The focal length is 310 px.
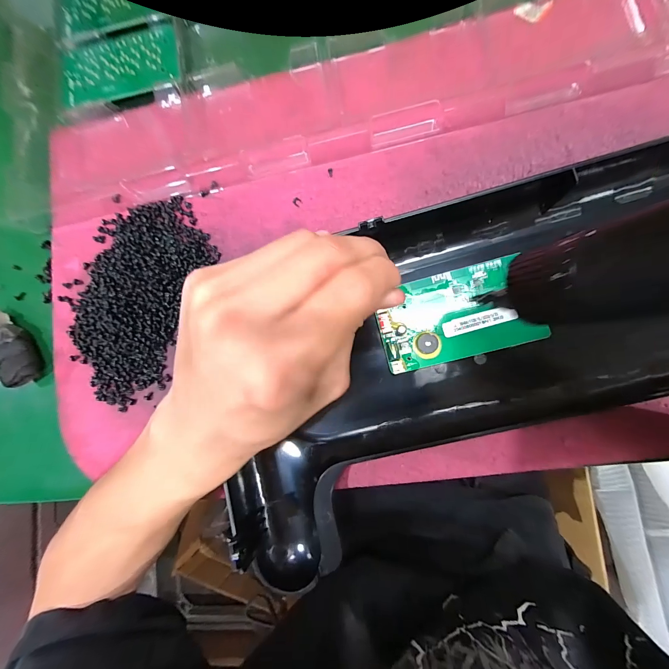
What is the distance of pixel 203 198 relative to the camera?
25.3cm

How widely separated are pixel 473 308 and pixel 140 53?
0.344 meters

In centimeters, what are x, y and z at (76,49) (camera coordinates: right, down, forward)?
(-22.3, -24.8, 26.9)

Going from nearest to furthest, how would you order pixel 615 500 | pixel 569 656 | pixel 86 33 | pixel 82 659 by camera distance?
pixel 82 659, pixel 569 656, pixel 86 33, pixel 615 500

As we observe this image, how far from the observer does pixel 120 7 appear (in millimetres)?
272

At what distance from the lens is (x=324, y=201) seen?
24.1 centimetres

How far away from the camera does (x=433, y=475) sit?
213mm

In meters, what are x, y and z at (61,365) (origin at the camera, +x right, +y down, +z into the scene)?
(-0.221, 0.025, 0.251)

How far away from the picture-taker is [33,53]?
0.895ft

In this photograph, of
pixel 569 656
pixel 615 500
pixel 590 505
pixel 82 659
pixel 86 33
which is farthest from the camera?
pixel 615 500

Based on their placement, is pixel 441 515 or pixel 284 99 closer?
pixel 284 99

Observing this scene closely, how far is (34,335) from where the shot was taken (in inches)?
10.45

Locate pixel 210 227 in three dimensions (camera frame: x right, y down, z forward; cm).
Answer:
(-10.0, -8.6, 25.0)

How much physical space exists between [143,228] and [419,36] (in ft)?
0.881

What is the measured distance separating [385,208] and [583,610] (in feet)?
1.224

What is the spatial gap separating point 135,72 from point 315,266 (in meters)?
0.297

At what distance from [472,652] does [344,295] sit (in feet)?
0.898

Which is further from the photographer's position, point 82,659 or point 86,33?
point 86,33

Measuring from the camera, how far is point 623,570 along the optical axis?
47.9 cm

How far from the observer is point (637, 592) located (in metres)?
0.466

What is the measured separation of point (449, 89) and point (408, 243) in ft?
0.422

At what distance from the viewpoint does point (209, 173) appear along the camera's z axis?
0.252 metres

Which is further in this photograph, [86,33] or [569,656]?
[86,33]
